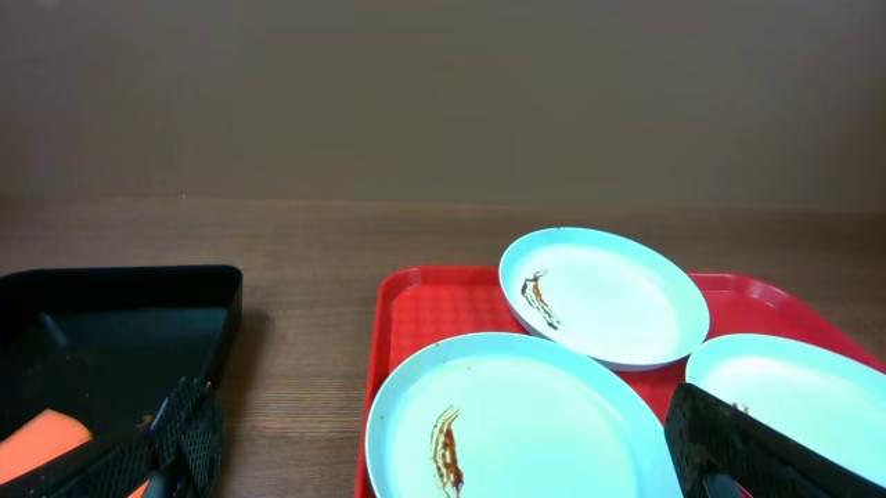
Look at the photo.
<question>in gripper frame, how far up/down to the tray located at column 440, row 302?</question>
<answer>down by 154 millimetres</answer>
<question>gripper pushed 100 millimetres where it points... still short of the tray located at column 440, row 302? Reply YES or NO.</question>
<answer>YES</answer>
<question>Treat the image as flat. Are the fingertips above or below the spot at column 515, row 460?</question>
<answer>above</answer>
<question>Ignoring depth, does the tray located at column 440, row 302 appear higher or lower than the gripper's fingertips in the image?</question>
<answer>higher</answer>
